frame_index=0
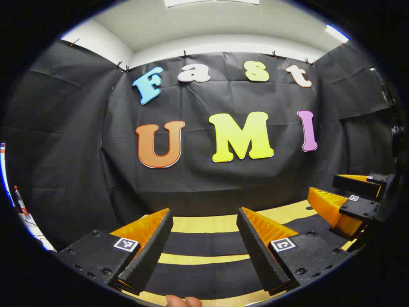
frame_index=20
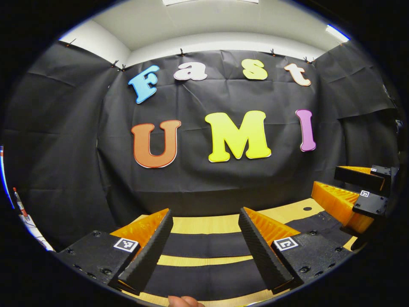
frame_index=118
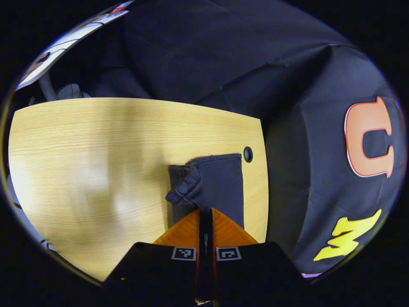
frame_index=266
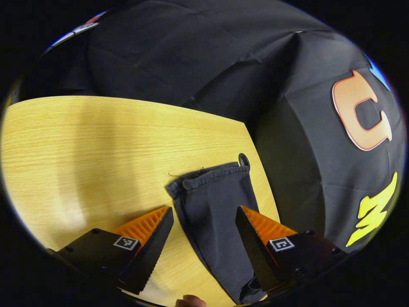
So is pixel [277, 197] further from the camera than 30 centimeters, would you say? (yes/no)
Yes.
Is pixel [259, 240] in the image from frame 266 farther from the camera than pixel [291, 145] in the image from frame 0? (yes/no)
No.
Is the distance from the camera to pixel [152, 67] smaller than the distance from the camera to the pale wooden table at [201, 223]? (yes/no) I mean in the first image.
No.
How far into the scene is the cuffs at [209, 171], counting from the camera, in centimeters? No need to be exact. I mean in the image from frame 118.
30
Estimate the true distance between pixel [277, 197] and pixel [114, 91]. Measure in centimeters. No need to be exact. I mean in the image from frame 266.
77
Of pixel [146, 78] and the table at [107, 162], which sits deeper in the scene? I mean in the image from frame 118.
pixel [146, 78]
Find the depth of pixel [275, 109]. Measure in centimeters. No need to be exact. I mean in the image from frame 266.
36
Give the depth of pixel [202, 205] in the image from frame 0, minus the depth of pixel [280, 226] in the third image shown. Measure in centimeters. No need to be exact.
18
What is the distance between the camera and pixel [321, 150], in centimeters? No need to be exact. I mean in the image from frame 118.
30
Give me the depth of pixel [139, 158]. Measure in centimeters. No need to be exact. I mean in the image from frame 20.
61
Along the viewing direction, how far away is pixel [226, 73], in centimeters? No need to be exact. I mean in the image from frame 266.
45
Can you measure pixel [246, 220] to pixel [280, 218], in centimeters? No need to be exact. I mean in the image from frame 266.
40
